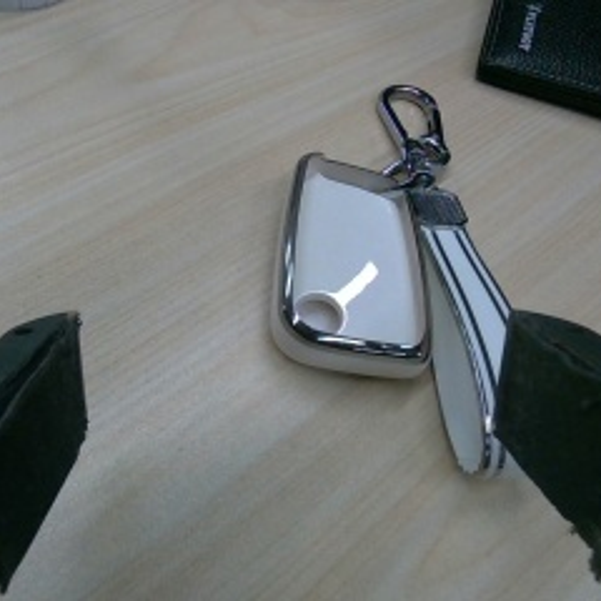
For the silver carabiner clip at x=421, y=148 to be kept by the crop, which half of the frame should be trimmed off, left or right?
A: right
B: left
Answer: B
Should the camera swing right or left to bring the silver carabiner clip toward the centre of the view?
A: right
B: left
Answer: A
